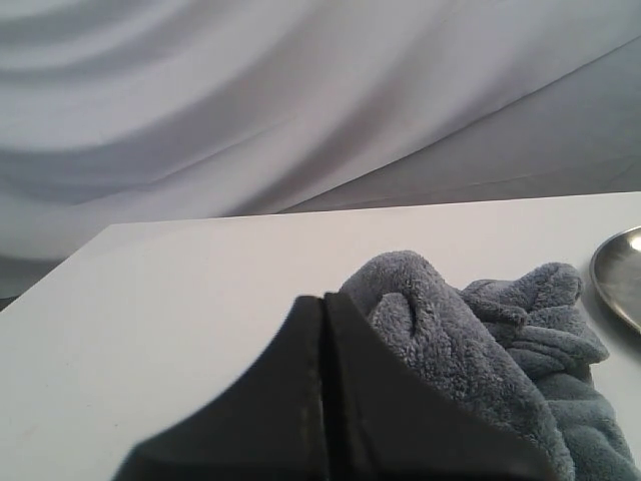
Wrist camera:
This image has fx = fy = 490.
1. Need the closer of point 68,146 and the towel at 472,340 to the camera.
the towel at 472,340
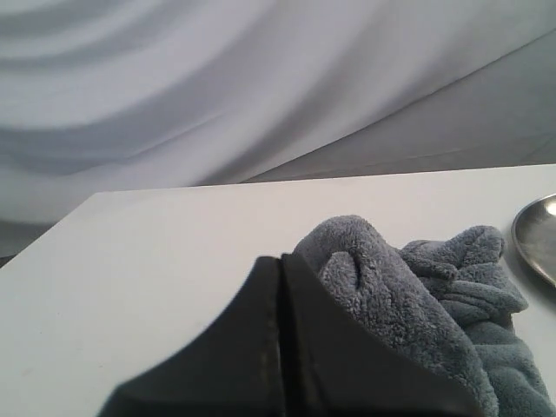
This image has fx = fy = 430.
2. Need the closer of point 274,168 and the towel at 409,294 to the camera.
the towel at 409,294
